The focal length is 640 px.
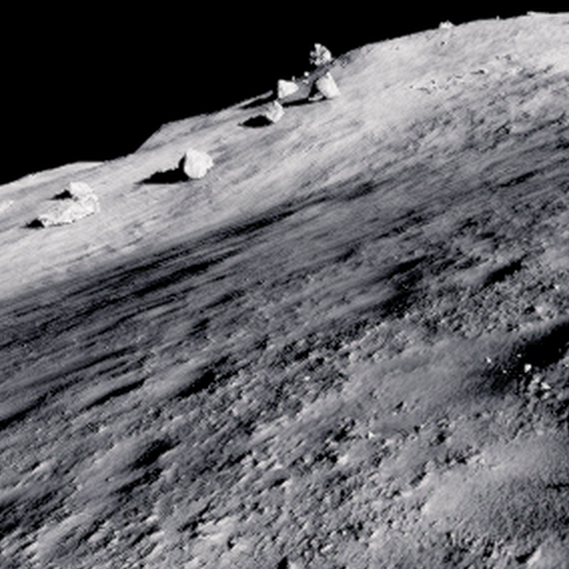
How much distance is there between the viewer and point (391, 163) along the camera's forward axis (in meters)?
33.4

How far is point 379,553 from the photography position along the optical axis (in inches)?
120

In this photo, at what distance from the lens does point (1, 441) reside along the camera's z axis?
631 centimetres

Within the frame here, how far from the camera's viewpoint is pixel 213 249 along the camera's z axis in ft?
67.0

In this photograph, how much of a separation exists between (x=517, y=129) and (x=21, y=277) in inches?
1049

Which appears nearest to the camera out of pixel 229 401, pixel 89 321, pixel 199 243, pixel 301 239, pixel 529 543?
pixel 529 543

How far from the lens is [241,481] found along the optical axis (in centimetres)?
405

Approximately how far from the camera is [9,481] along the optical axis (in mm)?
5223

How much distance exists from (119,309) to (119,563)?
971 cm

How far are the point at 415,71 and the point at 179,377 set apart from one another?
61724 millimetres

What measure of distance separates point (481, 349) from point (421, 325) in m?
1.04

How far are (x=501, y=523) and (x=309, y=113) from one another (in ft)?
178

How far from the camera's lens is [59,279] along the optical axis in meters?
31.4

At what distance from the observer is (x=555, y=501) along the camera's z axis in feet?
9.74

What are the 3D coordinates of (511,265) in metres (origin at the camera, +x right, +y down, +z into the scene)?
(2.50, -0.24, 6.92)

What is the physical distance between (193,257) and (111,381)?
12698 millimetres

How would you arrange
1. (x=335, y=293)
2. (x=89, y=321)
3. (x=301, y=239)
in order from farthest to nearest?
(x=301, y=239) > (x=89, y=321) > (x=335, y=293)

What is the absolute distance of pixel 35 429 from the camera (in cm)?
636

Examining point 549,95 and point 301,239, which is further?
point 549,95

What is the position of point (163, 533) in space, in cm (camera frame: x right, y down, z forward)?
(-63, 128, 376)

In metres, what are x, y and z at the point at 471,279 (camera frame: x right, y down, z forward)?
(2.03, -0.09, 6.86)

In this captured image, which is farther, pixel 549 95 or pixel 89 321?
pixel 549 95

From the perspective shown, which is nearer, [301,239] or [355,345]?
[355,345]
